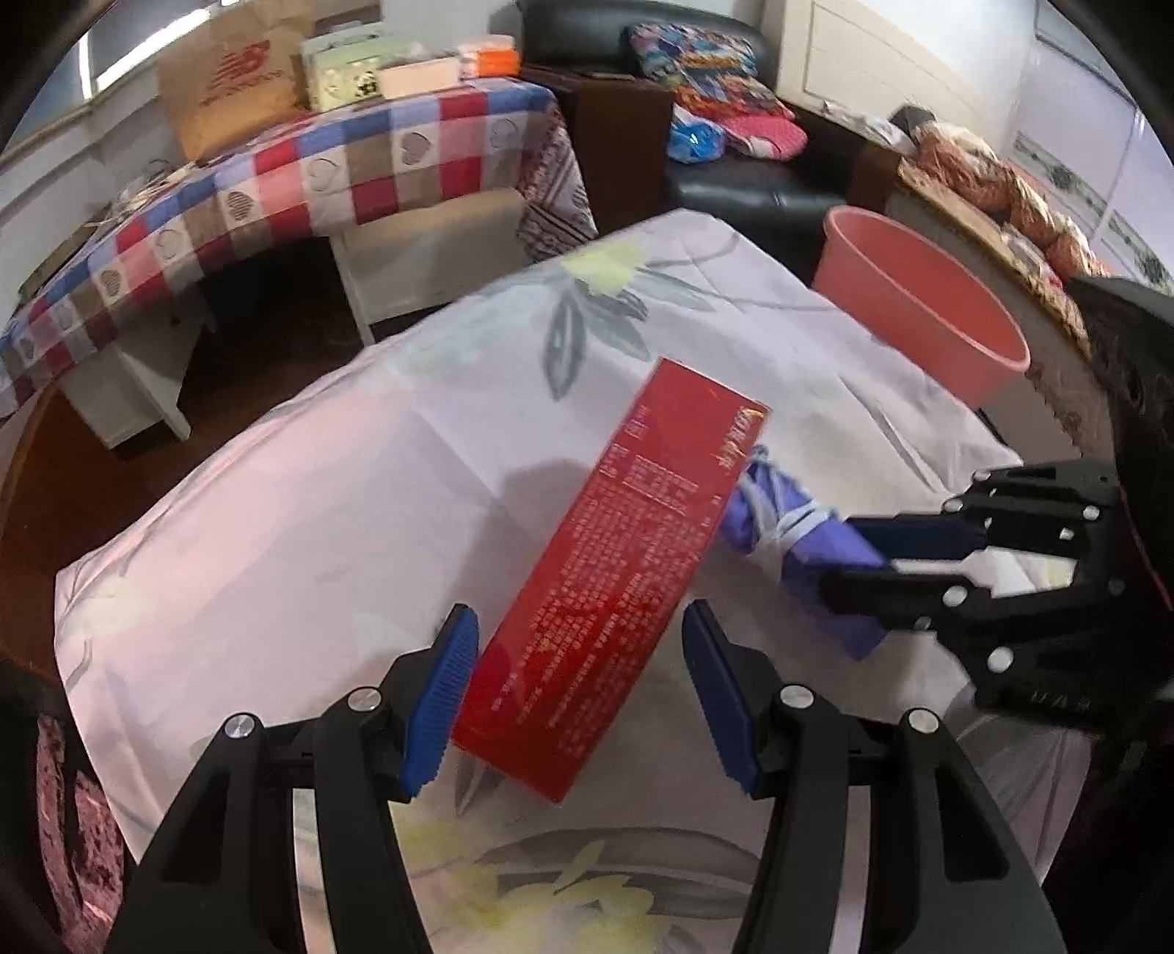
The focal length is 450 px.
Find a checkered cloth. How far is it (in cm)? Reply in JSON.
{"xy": [336, 170], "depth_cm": 49.1}
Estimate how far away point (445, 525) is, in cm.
16.8
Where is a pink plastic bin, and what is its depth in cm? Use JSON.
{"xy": [882, 273], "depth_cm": 24.0}
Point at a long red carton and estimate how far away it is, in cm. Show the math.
Location: (556, 674)
Endpoints: (550, 542), (673, 611)
Apparent size = √((673 - 550)² + (611 - 542)²) = 141 px
Real size ≈ 3.9 cm
Depth = focal length × real size / apparent size = 450 × 3.9 / 141 = 12.4 cm
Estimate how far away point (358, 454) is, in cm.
17.5
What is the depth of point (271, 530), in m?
0.156
